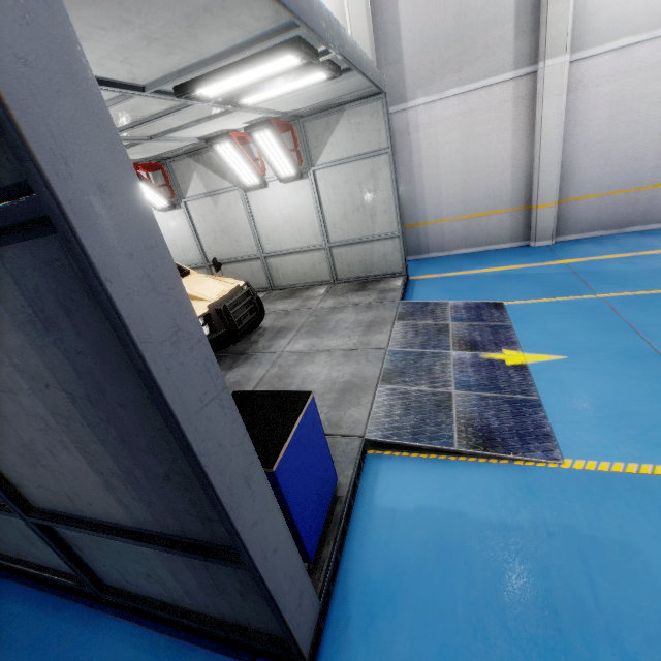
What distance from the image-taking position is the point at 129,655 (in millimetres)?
2625

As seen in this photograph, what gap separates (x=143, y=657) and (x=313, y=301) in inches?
265

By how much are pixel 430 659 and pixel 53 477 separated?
2739mm

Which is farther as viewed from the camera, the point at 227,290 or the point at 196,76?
the point at 227,290

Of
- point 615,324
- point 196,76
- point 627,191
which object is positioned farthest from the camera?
point 627,191

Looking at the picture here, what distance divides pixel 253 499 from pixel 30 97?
181 centimetres

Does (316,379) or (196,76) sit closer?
(196,76)

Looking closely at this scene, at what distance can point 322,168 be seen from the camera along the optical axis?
7.98 meters

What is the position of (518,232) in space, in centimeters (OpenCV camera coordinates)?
(523, -271, 917)

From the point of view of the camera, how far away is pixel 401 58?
8.09m

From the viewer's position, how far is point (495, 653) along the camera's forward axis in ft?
7.19

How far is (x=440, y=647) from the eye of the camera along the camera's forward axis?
7.47ft

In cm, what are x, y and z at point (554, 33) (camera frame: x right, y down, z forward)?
(474, -630, 701)

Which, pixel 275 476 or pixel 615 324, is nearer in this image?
pixel 275 476

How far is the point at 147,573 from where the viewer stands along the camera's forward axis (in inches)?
95.5

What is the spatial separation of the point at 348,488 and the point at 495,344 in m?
3.40

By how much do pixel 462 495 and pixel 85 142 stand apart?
370cm

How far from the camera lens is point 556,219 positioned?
864 cm

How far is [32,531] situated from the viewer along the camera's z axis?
8.96 ft

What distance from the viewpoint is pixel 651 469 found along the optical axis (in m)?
3.04

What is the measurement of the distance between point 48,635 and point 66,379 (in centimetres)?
310

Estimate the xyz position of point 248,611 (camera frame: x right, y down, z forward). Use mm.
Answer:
(-551, 1888, 2217)

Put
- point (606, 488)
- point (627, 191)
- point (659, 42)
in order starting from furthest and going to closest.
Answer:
point (627, 191) → point (659, 42) → point (606, 488)
